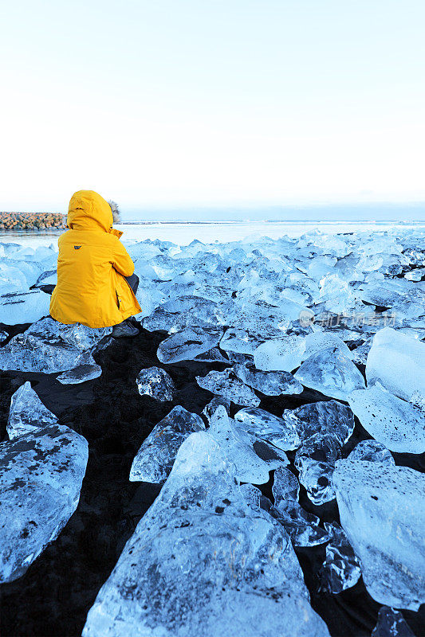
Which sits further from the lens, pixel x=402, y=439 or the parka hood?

the parka hood

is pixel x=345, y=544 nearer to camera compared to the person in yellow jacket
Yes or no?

yes

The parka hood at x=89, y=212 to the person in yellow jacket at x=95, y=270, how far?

~0.31 meters

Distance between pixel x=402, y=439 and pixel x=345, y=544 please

~0.51 meters

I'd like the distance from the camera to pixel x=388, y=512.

~1.05 meters

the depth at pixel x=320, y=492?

~1.19 meters

